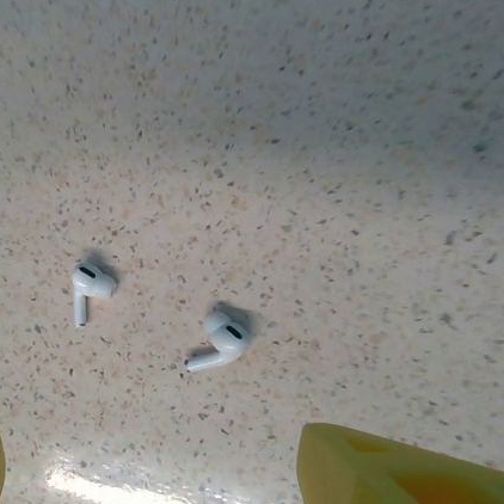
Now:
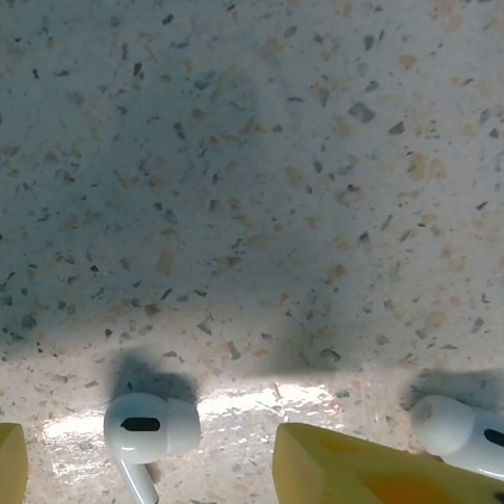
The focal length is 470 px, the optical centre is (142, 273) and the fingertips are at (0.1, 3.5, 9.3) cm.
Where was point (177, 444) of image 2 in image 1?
[98, 290]
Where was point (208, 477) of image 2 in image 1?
[111, 326]
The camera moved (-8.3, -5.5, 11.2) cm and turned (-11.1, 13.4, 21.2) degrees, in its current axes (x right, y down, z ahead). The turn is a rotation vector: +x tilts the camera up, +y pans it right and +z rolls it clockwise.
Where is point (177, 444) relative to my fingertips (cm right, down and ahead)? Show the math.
Match in image 1: (98, 290)
Lens distortion: small
Without the rotation = (98, 290) rotated by (11.1, -13.4, -21.2) degrees = (-24, 235)
Shift in y = 235 − 444 = -209 px
Pixels from centre = 235 − 273 = -38 px
Depth = (focal length × move down − pixels from centre × move ahead) / shift = (470 × (-5.5) − (-38) × 11.2) / (-209) = (-2585 − (-425.6)) / (-209) = -2159.4 / (-209) = 10.3 cm
Right of the camera = (x − centre x) × depth / focal length = (177 − 142) × 10.3 / 470 = 0.8 cm
Down from the camera = (y − centre y) × depth / focal length = (444 − 273) × 10.3 / 470 = 3.7 cm
Offset = (right, down, depth) − fingertips = (0.8, 3.7, 10.3) − (0.1, 3.5, 9.3) = (0.7, 0.2, 1.0) cm
Between the fingers? maybe
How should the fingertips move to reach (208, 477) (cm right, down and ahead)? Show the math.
Match in image 1: (111, 326)
Lens distortion: small
Without the rotation = (111, 326) rotated by (11.1, -13.4, -21.2) degrees = (5, 265)
Shift in y = 265 − 477 = -212 px
Pixels from centre = 265 − 273 = -8 px
Depth = (focal length × move down − pixels from centre × move ahead) / shift = (470 × (-5.5) − (-8) × 11.2) / (-212) = (-2585 − (-89.6)) / (-212) = -2495.4 / (-212) = 11.8 cm
Right of the camera = (x − centre x) × depth / focal length = (208 − 142) × 11.8 / 470 = 1.7 cm
Down from the camera = (y − centre y) × depth / focal length = (477 − 273) × 11.8 / 470 = 5.1 cm
Offset = (right, down, depth) − fingertips = (1.7, 5.1, 11.8) − (0.1, 3.5, 9.3) = (1.6, 1.6, 2.5) cm
Between the fingers? no
